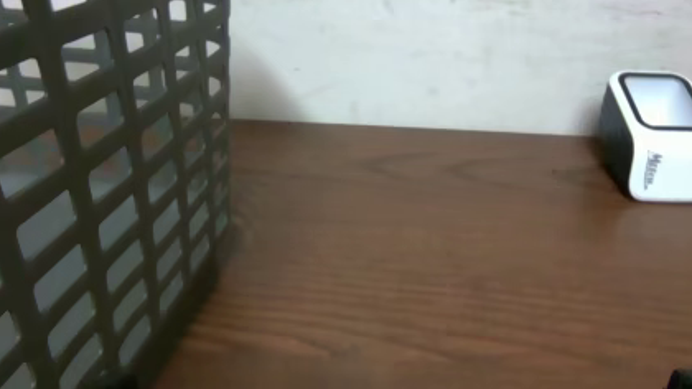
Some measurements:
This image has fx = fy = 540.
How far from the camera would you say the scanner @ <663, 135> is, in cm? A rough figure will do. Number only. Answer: 44
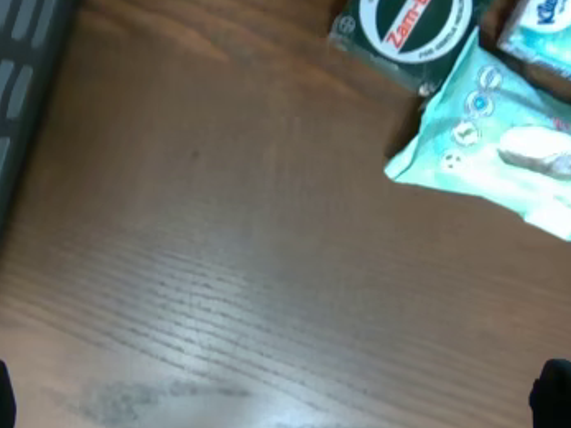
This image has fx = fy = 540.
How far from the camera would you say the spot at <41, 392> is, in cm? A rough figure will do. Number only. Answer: 32
